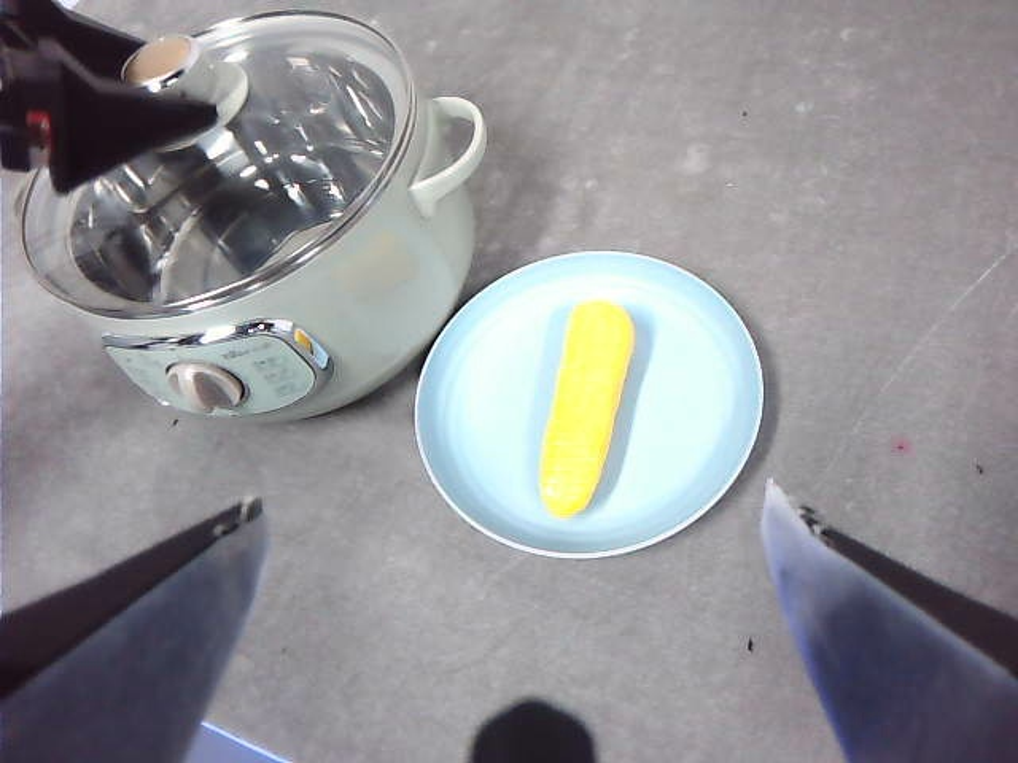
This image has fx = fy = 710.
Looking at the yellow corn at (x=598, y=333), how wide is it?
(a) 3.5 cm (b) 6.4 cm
(a) 3.5 cm
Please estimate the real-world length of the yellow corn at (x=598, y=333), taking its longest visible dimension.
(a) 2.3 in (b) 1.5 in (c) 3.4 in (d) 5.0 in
(d) 5.0 in
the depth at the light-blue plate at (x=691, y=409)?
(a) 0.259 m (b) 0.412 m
(b) 0.412 m
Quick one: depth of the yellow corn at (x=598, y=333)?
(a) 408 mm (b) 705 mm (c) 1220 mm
(a) 408 mm
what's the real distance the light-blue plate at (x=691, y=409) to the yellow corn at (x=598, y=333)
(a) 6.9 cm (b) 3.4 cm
(a) 6.9 cm
